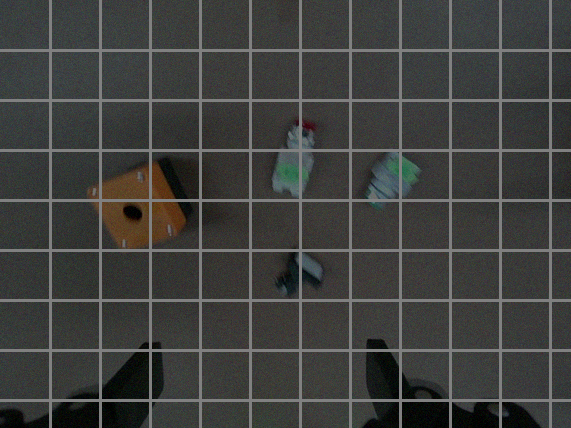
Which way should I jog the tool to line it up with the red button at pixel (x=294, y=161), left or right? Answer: Right.
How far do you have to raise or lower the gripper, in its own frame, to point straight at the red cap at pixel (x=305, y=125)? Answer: 14.3 centimetres up.
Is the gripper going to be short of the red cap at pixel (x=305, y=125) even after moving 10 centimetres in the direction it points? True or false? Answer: True.
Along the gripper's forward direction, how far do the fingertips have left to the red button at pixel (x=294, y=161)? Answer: 22.2 centimetres.
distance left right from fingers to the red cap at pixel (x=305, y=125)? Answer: 2.8 centimetres to the right.
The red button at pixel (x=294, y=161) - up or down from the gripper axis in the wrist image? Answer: Up.
